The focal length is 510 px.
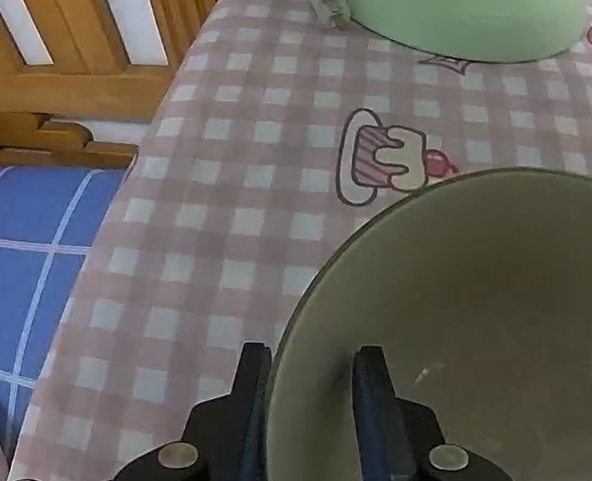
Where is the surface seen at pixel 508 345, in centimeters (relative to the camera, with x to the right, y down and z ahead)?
(5.8, 2.9, 13.0)

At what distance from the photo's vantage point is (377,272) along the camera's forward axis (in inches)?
4.63

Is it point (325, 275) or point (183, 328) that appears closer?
point (325, 275)

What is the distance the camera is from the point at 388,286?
4.71 inches

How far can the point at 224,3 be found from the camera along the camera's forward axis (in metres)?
0.29

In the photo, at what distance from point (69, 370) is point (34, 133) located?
0.60m

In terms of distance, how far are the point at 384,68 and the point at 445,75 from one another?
1.26 inches

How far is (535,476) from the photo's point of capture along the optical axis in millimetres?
124

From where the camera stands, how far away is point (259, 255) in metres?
0.20

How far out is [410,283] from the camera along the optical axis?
12.2 cm

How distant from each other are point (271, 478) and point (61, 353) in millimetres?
126

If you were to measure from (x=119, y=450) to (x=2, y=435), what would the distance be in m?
0.40

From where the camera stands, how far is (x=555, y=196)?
4.63 inches

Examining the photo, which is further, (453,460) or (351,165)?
(351,165)

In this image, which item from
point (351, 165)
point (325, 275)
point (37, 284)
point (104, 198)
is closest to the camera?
point (325, 275)

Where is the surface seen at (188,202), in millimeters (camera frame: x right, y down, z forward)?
(-46, -16, 213)

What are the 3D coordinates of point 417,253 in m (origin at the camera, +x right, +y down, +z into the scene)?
(0.029, 0.003, 0.121)

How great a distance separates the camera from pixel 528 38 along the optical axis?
247 millimetres

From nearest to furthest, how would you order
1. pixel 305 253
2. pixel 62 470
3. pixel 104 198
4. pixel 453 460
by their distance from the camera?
1. pixel 453 460
2. pixel 62 470
3. pixel 305 253
4. pixel 104 198

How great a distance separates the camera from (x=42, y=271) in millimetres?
534

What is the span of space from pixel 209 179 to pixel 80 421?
0.374ft

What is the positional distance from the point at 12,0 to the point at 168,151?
0.43 meters

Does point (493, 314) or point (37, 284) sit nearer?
point (493, 314)
